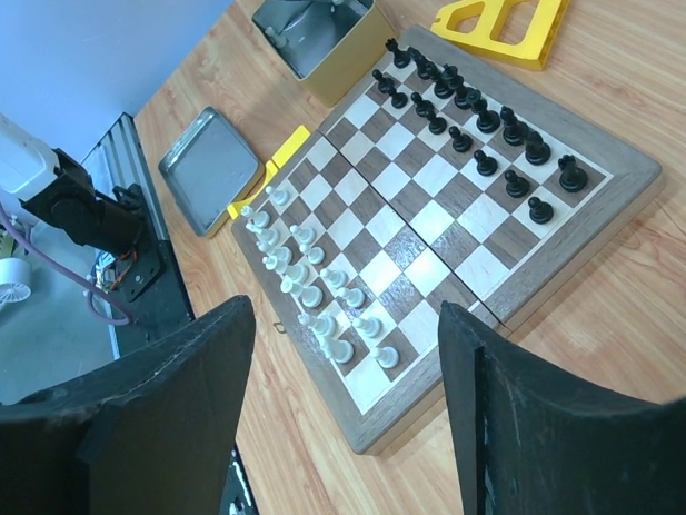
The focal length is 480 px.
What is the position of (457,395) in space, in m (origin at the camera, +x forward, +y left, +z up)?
(0.117, -0.028, -0.034)

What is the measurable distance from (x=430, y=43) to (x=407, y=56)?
0.96 inches

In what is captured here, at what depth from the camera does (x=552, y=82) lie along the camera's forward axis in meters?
0.386

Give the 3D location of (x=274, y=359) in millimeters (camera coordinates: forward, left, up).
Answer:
(459, 65, -97)

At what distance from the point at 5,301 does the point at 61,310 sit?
159 mm

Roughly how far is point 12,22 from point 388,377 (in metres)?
0.760

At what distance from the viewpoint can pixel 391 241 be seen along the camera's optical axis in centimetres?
39.3

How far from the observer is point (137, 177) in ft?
2.448

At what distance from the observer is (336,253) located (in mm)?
425

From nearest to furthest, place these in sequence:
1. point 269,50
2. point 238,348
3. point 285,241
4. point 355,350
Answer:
point 238,348
point 355,350
point 285,241
point 269,50

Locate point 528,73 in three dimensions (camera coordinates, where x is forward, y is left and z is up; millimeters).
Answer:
(401, -160, 158)

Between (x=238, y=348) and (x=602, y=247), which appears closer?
(x=238, y=348)

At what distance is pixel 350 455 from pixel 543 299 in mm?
191

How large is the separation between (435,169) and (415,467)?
23.1 centimetres

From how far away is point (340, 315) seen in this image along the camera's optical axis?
400mm

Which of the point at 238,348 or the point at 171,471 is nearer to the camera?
the point at 171,471

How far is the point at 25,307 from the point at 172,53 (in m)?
0.491

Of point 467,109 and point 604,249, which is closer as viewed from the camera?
point 604,249

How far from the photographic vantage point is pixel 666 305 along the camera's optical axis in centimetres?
28.6

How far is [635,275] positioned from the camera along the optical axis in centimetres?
30.2

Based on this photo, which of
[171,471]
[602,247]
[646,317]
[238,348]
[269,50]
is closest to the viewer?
[171,471]

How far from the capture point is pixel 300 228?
1.477 feet

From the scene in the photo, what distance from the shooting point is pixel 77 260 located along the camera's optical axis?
75.2cm
